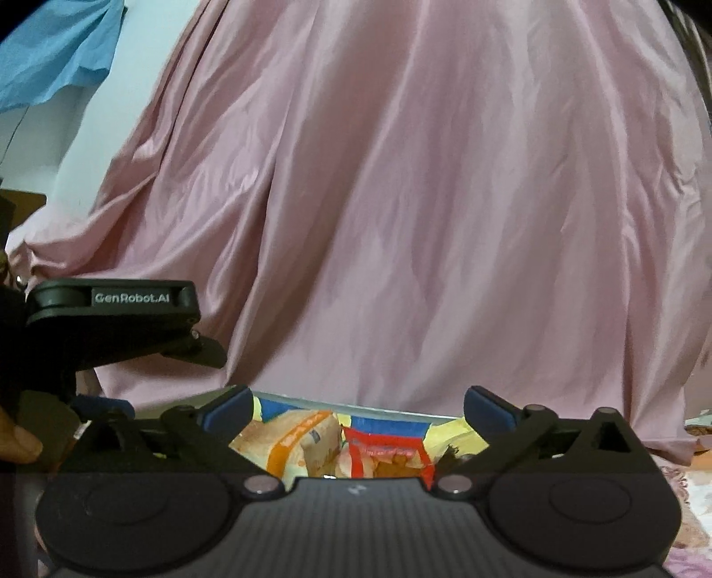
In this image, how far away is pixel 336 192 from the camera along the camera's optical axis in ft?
1.507

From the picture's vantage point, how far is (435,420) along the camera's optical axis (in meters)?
0.382

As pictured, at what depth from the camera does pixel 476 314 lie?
0.401 metres

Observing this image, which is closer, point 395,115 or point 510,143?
point 510,143

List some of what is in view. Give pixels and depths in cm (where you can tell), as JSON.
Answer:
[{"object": "pink satin blanket", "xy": [423, 200], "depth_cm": 44.0}, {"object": "red-bordered snack bag", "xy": [387, 449], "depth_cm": 26.7}, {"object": "blue cloth", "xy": [53, 48]}, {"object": "orange-striped snack bag", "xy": [293, 437], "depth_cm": 22.1}]

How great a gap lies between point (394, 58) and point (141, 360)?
0.606 metres

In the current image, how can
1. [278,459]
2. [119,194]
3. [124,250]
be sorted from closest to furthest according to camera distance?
[278,459] → [119,194] → [124,250]

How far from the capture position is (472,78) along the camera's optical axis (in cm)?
37.0

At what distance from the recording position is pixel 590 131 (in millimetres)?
351

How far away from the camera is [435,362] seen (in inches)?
16.49

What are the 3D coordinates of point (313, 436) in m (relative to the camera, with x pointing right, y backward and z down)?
(-0.034, -0.232, 0.094)

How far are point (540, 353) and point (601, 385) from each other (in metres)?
0.146

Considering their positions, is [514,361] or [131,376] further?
[514,361]

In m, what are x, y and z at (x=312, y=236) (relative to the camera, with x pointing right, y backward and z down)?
(-0.067, -0.456, -0.103)

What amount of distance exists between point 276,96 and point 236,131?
8.6cm

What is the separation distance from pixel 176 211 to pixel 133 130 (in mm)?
156

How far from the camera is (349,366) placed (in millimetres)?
457

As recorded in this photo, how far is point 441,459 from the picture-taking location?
0.850 feet
